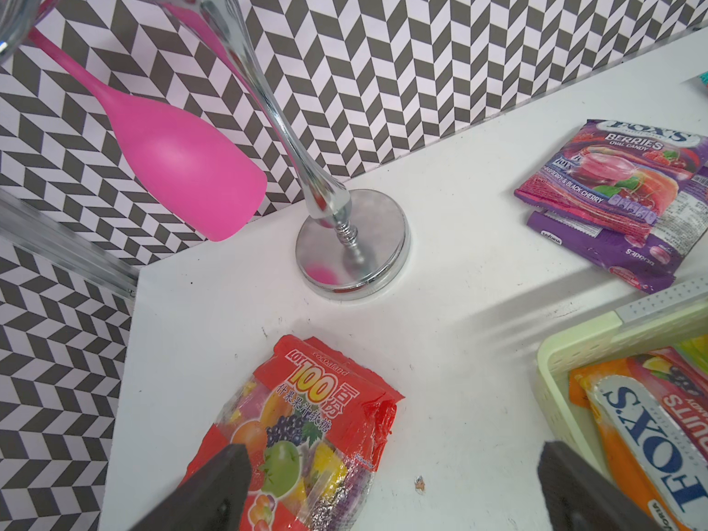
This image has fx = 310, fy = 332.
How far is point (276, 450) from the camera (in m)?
0.27
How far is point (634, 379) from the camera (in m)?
0.25
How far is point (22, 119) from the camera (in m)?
0.32
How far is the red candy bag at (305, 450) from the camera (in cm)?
29.9
